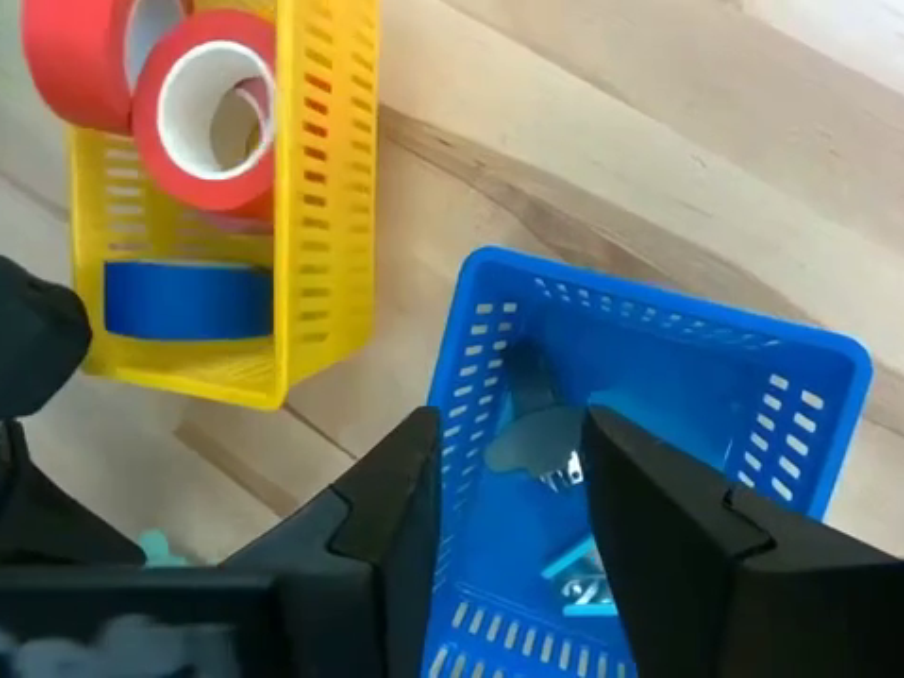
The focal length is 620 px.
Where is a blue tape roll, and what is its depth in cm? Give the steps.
Pixel: (174, 299)
Edge pixels: (188, 261), (188, 340)
Size in pixels = 340 - 261 = 79 px
Real size ≈ 2.7 cm
Distance = focal length * real size / size in pixels = 620 * 2.7 / 79 = 21.2 cm
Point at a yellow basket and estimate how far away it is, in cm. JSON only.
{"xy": [133, 225], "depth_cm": 24.5}
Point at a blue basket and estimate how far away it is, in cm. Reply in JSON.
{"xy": [736, 382], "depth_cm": 21.8}
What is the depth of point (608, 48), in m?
0.220
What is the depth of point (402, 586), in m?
0.069
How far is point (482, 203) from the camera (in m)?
0.237
